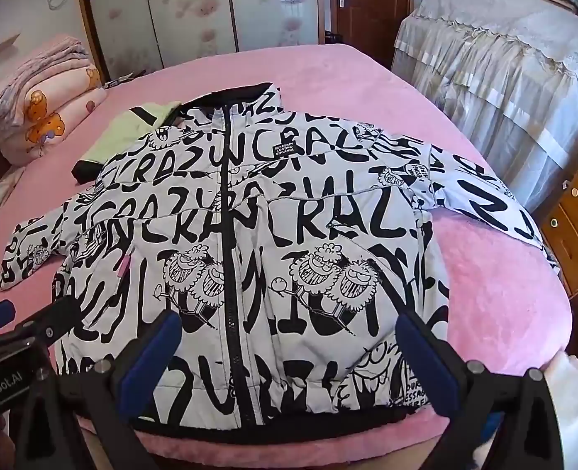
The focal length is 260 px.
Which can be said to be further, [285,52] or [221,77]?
[285,52]

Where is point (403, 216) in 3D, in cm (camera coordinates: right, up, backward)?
(16.4, 2.7, -33.7)

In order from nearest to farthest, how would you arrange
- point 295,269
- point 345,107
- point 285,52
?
point 295,269 → point 345,107 → point 285,52

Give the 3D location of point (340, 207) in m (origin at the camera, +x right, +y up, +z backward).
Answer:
(0.078, 0.041, -0.375)

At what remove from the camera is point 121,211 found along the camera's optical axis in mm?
402

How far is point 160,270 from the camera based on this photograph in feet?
0.975

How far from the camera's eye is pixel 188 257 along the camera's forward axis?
31.1 centimetres

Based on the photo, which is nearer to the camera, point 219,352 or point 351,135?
point 219,352

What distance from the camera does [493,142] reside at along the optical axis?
80.8 cm

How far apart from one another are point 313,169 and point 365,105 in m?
0.337

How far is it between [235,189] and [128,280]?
0.766 ft

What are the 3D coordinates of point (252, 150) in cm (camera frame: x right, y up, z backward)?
(-7.4, 17.3, -49.7)

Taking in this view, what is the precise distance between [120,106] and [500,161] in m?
1.765

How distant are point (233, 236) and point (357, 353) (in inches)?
9.07

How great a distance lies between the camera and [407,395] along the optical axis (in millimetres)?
201

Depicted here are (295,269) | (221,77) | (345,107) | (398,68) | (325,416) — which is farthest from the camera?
(398,68)

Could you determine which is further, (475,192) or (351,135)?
(351,135)

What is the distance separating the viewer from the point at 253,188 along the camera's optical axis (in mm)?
420

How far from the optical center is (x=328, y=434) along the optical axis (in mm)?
200

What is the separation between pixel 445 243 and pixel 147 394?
380mm

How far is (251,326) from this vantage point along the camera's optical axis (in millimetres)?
246

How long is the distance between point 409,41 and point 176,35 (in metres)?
1.886

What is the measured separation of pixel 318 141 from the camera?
1.581 feet
